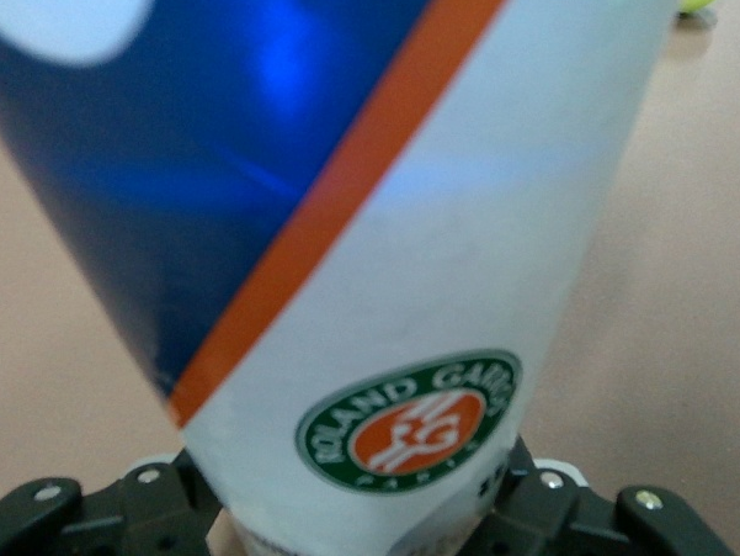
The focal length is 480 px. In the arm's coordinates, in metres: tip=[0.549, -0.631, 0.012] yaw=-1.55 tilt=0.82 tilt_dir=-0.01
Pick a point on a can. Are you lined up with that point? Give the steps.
Can: pixel (368, 211)
Going straight down, the gripper lands at: (366, 457)
Offset right in the image: about 0.005 m
Offset up in the image: about -0.024 m (as if seen from straight overhead; perspective puts the point's pixel above the landing spot)
Image right, in the arm's axes = (cos(yaw), sin(yaw)) = (cos(-1.55), sin(-1.55)) = (0.021, -1.000)
Image up, in the arm's axes = (-sin(yaw), cos(yaw)) = (1.000, 0.021)
Move = offset right * image right + offset up * image up = 0.005 * (0.021, -1.000) + (-0.024) * (1.000, 0.021) = (-0.024, -0.006) m
Goal = tip + move = (0.549, -0.631) + (-0.024, -0.006) = (0.525, -0.637) m
Distance to move = sqrt((-0.024)^2 + (-0.006)^2) = 0.025 m
Lined up (within 0.02 m)? 0.025 >= 0.02, so no
